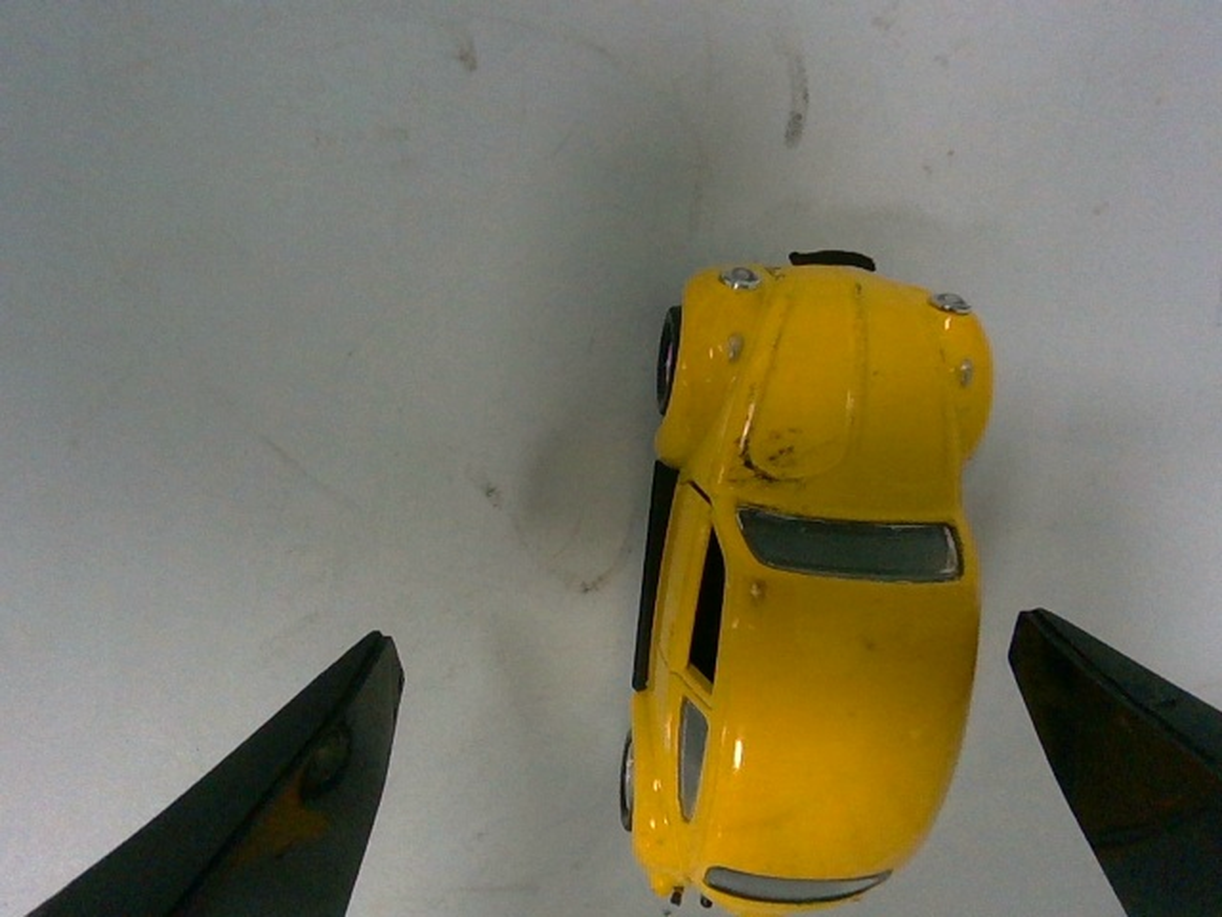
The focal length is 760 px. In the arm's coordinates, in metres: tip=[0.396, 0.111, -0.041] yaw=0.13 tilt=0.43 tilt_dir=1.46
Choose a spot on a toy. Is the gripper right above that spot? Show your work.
Toy: pixel (804, 669)
Spot straight below the gripper: (671, 638)
Gap right in the picture ≈ 0.012 m
Gap up in the picture ≈ 0.001 m
Picture right, in the arm's axes = (cos(yaw), sin(yaw)) = (cos(0.13), sin(0.13)) = (0.992, 0.130)
Picture up, in the arm's axes = (-sin(yaw), cos(yaw)) = (-0.130, 0.992)
Move = gap right · picture right + gap up · picture up = 0.012 · (0.992, 0.130) + 0.001 · (-0.130, 0.992) = (0.012, 0.003) m
Target = tip + move = (0.396, 0.111) + (0.012, 0.003) = (0.408, 0.114) m
Length of the move = √(0.012² + 0.003²) = 0.012 m
Lined up (within 0.02 m)? 0.012 < 0.02, so yes
